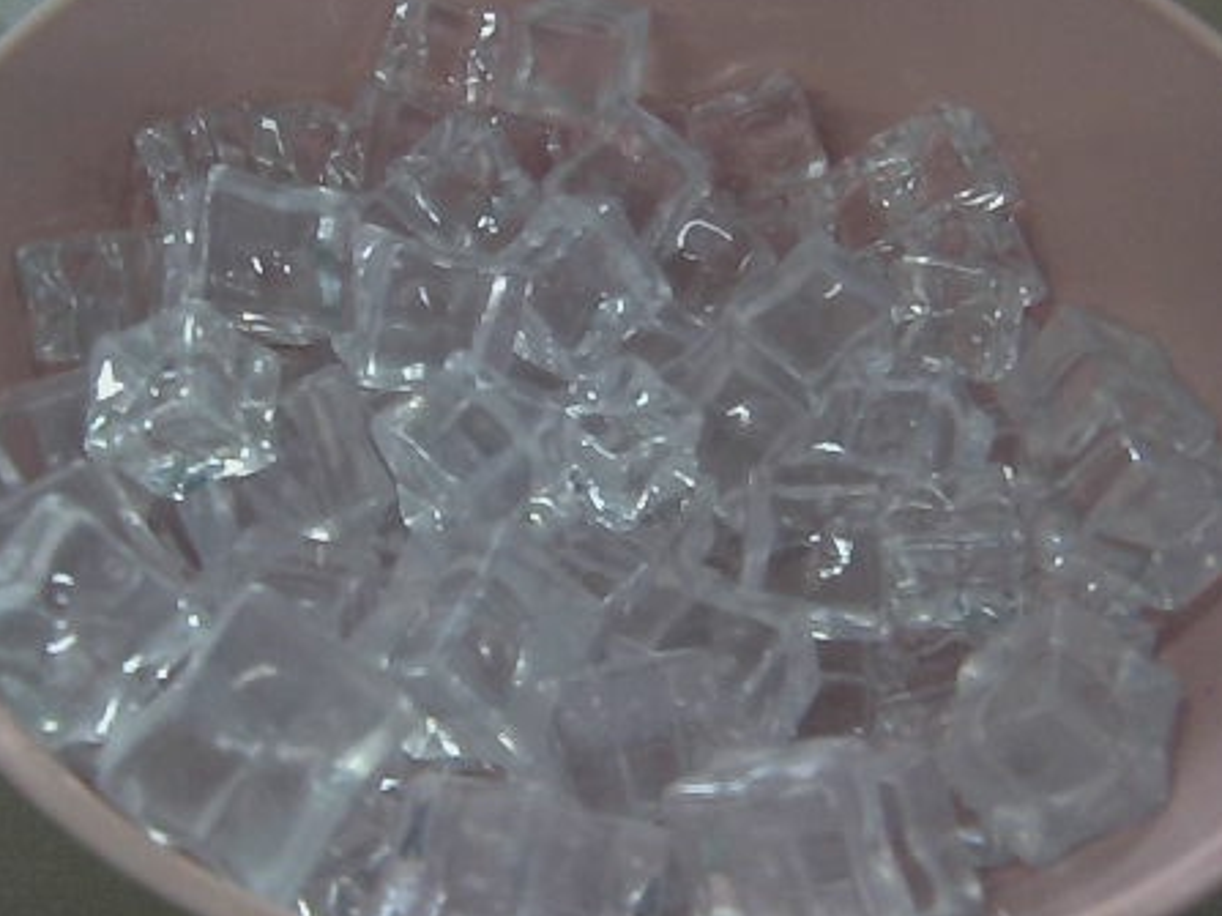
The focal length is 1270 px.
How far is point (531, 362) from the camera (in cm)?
20.0
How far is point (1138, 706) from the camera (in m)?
0.160
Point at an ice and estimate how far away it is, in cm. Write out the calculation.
Location: (1062, 715)
Edges: (951, 783), (1171, 673)
Apparent size = sqrt((1171 - 951)^2 + (783 - 673)^2) = 246 px
Physical size ≈ 3.2 cm
Distance from the camera = focal length * physical size / apparent size = 1270 * 3.2 / 246 = 16.5 cm
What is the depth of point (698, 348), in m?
0.207
